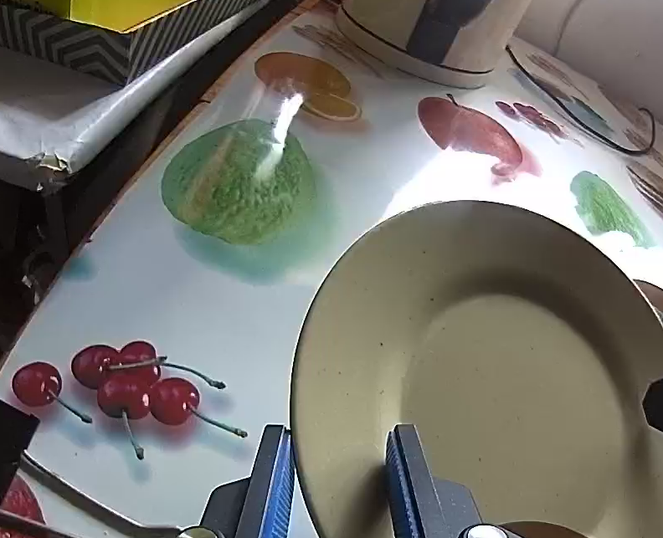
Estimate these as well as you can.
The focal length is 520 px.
Relative to the camera, the tilted plain plate seen at (494, 377) sits at a depth of 14.6 cm.
From where the picture was taken, the point at (346, 414) is about 12.1 cm away.
The camera's distance to the point at (234, 246) comes out to 22.3 cm.
The point at (53, 63) and the point at (594, 492) differ in depth, and the closer of them is the point at (594, 492).
Along the camera's viewing axis, the point at (595, 387) is 15.5 cm out.
